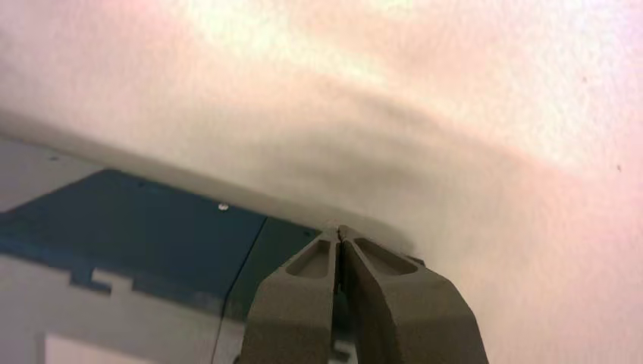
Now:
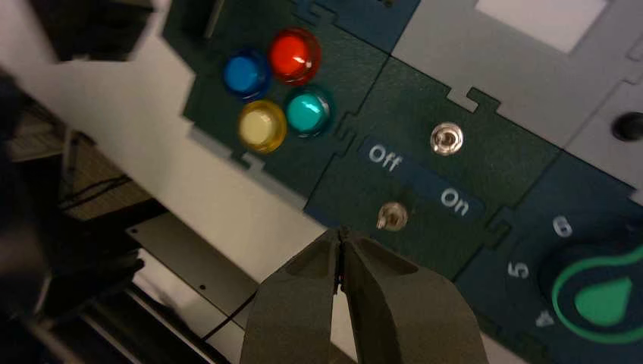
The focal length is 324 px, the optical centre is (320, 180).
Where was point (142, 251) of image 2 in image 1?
out of view
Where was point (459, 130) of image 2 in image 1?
out of view
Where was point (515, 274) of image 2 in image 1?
out of view
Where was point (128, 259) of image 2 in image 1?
out of view
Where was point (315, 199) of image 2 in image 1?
out of view
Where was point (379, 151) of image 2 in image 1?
out of view
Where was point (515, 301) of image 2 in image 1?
out of view
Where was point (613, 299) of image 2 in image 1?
out of view
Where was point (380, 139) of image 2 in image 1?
out of view
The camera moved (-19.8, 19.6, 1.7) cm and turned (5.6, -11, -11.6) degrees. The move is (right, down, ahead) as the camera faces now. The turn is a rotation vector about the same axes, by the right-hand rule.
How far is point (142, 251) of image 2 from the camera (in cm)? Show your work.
In image 1: out of view, so can't triangulate
Depth by eye ≈ 47.8 cm
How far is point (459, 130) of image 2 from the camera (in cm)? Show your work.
In image 1: out of view, so can't triangulate
Depth by eye ≈ 16.8 cm
